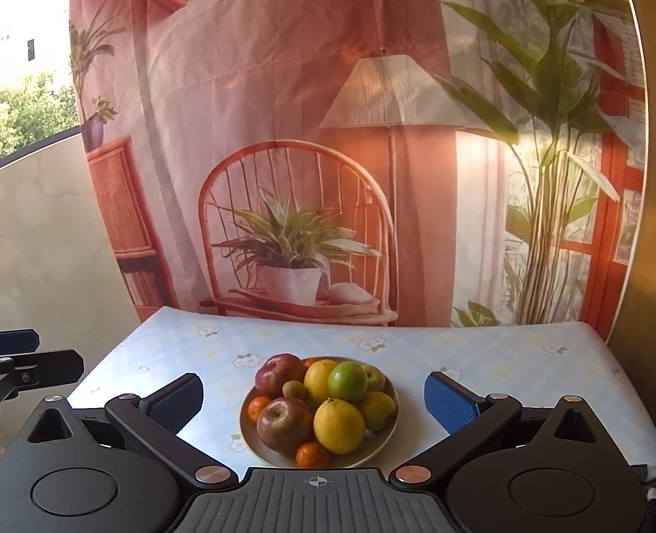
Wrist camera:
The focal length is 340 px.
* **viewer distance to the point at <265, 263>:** 70.3 centimeters
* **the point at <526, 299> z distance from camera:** 59.0 centimeters
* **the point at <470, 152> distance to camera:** 50.8 centimeters
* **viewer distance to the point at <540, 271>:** 55.7 centimeters
